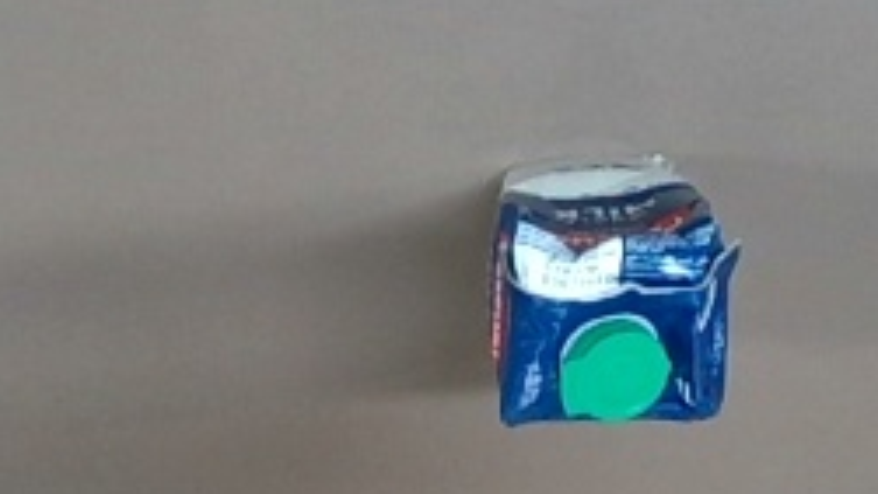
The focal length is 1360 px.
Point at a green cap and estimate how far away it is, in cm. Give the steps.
Pixel: (610, 359)
Edges: (564, 367), (669, 367)
Span in the image = 669 − 564 = 105 px
True span ≈ 3.2 cm
Depth = focal length × true span ÷ span in the image = 1360 × 3.2 ÷ 105 = 41.4 cm
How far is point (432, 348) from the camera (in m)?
0.62
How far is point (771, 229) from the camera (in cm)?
60.2
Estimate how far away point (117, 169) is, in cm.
60.8
